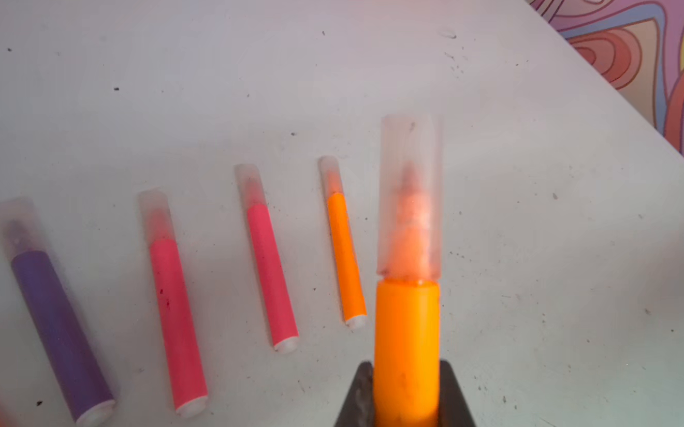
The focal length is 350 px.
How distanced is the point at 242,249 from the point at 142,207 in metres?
0.071

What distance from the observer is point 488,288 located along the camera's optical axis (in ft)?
0.938

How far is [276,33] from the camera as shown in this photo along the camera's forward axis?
39.0 centimetres

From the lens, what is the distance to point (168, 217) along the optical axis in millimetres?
265

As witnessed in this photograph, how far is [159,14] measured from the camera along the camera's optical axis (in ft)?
1.201

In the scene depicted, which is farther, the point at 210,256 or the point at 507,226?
the point at 507,226

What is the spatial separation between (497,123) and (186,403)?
1.263 feet

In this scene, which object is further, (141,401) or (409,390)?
(141,401)

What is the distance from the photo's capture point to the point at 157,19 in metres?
0.362

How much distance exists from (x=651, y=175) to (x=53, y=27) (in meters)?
0.683

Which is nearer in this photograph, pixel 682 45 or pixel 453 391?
pixel 453 391

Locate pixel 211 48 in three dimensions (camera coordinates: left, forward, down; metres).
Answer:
(0.124, 0.357, -0.152)

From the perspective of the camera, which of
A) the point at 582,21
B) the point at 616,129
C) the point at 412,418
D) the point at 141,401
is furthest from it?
the point at 582,21

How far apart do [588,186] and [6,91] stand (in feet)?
1.796

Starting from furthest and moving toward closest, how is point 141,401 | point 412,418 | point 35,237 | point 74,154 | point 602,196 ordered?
point 602,196 > point 74,154 > point 35,237 > point 141,401 > point 412,418

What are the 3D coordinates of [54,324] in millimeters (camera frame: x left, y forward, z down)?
(147, 217, 53)

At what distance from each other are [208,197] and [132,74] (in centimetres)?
13.4

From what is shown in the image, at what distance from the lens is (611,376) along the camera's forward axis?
0.268 metres

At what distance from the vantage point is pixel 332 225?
0.916 feet

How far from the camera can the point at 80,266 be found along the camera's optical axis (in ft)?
0.796

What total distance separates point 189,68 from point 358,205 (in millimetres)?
197

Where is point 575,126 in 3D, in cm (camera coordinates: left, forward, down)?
(-32.6, 43.2, -11.4)

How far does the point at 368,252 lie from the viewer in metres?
0.283
